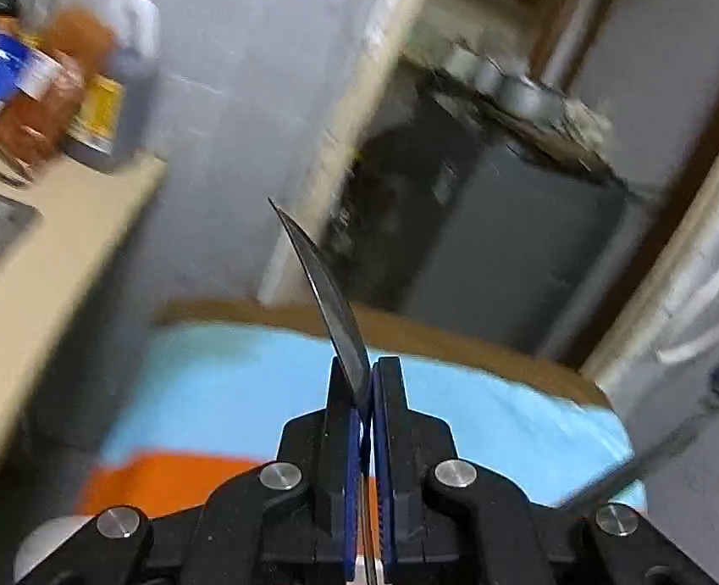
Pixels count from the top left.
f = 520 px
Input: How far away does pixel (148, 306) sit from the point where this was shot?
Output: Roughly 83.7 cm.
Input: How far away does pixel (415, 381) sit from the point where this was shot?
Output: Roughly 50.0 cm.
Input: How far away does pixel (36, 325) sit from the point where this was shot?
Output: Roughly 37.3 cm.
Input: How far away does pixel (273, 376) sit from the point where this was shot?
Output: Roughly 43.6 cm.
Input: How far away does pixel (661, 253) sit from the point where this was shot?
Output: Roughly 95.1 cm.
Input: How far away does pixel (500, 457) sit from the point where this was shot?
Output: Roughly 46.7 cm.
